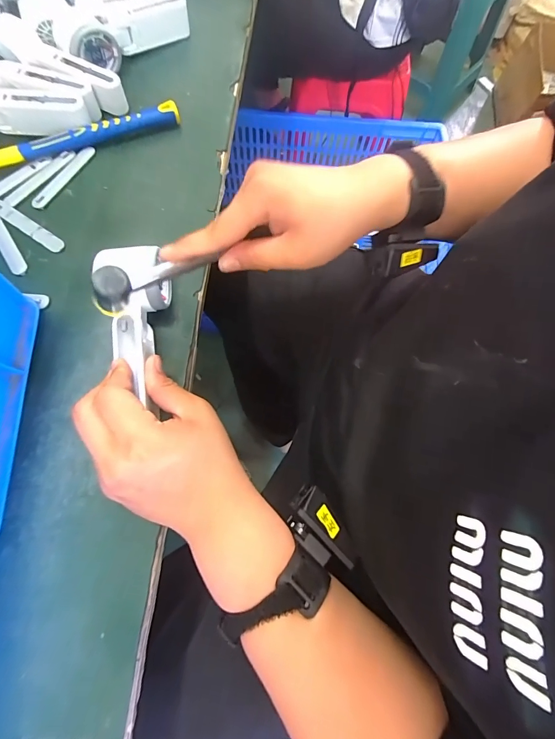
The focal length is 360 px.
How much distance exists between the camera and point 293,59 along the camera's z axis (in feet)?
2.35

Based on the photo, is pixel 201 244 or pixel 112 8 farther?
pixel 112 8

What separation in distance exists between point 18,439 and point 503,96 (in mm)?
1916

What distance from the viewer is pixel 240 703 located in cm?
38.9

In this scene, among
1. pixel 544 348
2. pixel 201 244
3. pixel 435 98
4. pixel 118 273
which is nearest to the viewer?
pixel 544 348

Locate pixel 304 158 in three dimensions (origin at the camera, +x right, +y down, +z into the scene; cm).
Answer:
(8.1, -62.4, 97.7)

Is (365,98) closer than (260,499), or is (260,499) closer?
(260,499)

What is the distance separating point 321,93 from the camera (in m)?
1.05

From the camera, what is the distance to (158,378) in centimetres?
29.4

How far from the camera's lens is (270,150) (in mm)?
937

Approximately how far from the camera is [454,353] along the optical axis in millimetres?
259

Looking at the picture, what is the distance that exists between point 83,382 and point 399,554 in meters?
0.29

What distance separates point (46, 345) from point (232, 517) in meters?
0.24

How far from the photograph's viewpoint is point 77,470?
31.7 centimetres

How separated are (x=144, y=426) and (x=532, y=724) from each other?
0.24 meters

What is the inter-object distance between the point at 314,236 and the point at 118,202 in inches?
9.81

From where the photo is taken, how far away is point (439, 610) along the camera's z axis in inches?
8.26

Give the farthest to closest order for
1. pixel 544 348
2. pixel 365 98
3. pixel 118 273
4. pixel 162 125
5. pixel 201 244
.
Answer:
pixel 365 98
pixel 162 125
pixel 201 244
pixel 118 273
pixel 544 348

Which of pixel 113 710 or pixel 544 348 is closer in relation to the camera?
pixel 544 348

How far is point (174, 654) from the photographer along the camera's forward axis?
36.9cm

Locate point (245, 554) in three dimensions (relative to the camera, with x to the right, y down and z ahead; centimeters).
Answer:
(-2.3, 12.9, 27.2)

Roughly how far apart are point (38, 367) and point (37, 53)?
357 mm

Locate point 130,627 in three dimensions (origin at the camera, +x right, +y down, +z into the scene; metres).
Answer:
(-0.110, 0.191, 0.294)
